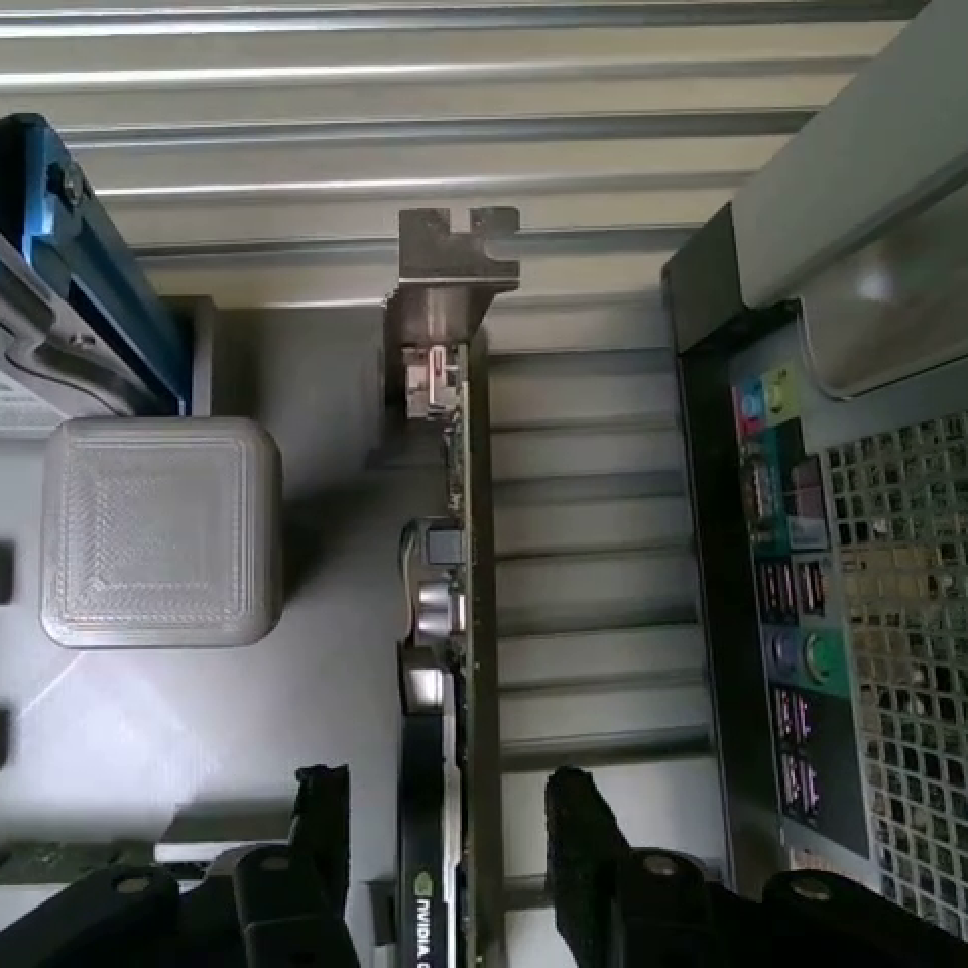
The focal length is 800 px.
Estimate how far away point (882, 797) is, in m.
0.183
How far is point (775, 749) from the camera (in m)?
0.223
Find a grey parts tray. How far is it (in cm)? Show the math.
Position in the image: (164, 549)
Edge pixels: (43, 533), (279, 533)
Size in pixels = 279 - 43 = 236 px
Physical size ~ 2.9 cm
Distance = focal length * physical size / size in pixels = 800 * 2.9 / 236 = 9.8 cm
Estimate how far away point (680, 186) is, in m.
0.260
